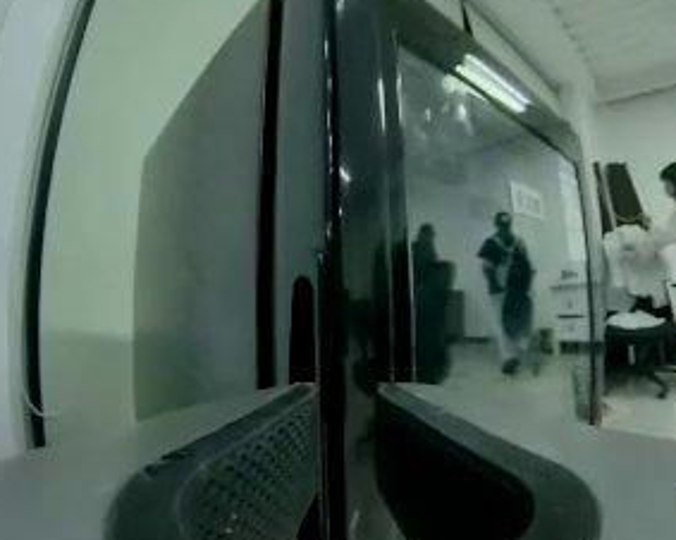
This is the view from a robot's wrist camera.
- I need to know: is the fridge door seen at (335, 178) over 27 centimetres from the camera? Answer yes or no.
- No
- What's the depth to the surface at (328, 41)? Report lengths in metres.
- Approximately 0.123 metres.
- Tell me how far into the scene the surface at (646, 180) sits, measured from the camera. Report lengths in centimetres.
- It's about 305.3 centimetres away.
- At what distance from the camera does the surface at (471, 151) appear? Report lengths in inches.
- 7.2 inches, roughly.
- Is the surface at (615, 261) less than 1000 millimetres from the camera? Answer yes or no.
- No
